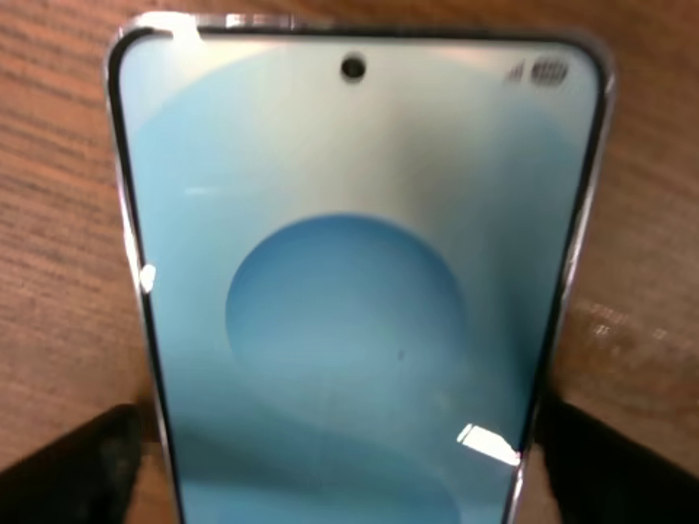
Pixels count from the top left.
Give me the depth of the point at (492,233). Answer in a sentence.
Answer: Looking through the camera, the point at (492,233) is about 7.9 centimeters away.
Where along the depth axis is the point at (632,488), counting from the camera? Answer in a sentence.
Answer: The distance between the camera and the point at (632,488) comes out to 6.8 centimeters.
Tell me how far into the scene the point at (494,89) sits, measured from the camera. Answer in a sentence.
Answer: In this image, the depth of the point at (494,89) is roughly 7.1 centimeters.
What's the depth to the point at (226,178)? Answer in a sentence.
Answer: The point at (226,178) has a depth from the camera of 7.6 centimeters.
